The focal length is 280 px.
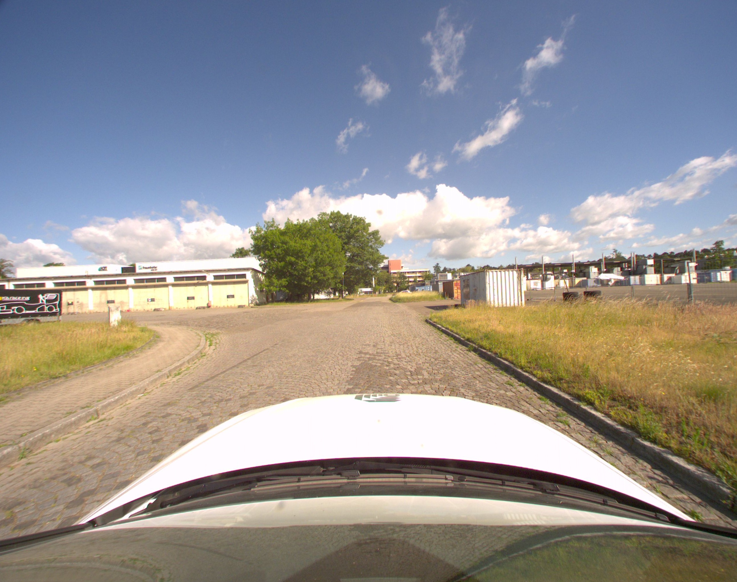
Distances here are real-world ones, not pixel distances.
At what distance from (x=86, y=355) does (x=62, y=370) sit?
1.27 metres

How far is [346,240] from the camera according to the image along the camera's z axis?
51.0 meters

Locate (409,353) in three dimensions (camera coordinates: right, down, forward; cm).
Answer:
(87, 156, 683)

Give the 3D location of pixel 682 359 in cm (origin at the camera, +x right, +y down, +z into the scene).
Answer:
(459, 102, 410)

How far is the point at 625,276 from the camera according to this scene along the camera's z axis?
7245 centimetres

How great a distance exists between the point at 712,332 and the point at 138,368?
38.1ft

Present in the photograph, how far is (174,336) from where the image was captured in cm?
1101

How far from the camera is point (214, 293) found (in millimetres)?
40514

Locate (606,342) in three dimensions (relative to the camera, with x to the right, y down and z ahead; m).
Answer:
(4.44, 1.00, 5.26)

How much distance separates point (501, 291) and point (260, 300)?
36232 millimetres

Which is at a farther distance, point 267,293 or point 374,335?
point 267,293

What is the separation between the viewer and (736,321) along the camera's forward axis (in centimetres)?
585

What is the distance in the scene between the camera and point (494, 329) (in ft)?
26.4

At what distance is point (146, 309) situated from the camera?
134ft

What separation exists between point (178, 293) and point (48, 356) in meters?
40.8

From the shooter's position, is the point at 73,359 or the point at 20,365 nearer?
the point at 20,365

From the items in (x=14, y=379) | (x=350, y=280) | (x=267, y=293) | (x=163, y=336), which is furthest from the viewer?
(x=350, y=280)

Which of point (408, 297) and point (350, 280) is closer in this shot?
point (408, 297)

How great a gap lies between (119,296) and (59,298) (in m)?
29.5

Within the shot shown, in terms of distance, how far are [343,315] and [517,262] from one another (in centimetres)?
6862

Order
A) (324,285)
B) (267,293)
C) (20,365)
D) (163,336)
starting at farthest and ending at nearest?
(324,285) → (267,293) → (163,336) → (20,365)

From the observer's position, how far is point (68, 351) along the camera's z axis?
6.14 metres

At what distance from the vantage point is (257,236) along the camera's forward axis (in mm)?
39970
